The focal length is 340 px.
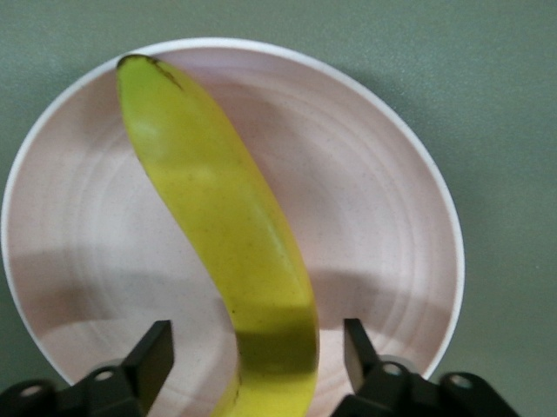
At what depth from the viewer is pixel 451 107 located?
138 millimetres

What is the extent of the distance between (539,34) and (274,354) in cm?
15.9

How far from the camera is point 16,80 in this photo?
0.490ft

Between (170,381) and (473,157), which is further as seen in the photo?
(170,381)

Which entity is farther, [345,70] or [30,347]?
[30,347]

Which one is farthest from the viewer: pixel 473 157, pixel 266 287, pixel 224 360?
pixel 224 360

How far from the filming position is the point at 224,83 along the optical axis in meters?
0.13

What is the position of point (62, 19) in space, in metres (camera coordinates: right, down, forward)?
(-0.092, -0.080, 0.140)

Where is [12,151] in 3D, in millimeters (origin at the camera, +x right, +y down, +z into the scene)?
(-128, -28, 159)

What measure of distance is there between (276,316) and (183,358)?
81 millimetres

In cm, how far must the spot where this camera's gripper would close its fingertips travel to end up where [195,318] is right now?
3.2

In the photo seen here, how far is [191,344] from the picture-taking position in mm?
172

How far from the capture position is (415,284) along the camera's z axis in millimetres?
147

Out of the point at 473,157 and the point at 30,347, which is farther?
the point at 30,347

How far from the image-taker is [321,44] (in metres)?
0.14

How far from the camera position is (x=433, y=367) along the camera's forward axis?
0.14 meters

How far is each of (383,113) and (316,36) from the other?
4.4 cm

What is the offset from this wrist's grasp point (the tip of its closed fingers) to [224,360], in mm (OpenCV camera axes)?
(-18, 18, 10)

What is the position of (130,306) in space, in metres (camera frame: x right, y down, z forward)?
(-0.075, 0.048, 0.168)

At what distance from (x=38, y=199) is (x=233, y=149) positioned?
9.6cm

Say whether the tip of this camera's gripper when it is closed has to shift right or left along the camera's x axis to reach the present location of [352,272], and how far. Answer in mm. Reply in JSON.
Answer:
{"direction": "right", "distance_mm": 43}

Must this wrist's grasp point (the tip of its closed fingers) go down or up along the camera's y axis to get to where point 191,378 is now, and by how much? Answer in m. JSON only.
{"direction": "down", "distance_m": 0.030}

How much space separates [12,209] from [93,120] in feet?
0.17

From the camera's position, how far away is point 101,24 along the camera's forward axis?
0.14 metres

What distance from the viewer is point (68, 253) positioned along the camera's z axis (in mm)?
157

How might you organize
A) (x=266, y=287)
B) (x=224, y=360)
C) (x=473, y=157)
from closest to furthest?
(x=266, y=287) < (x=473, y=157) < (x=224, y=360)

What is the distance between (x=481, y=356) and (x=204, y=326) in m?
0.14
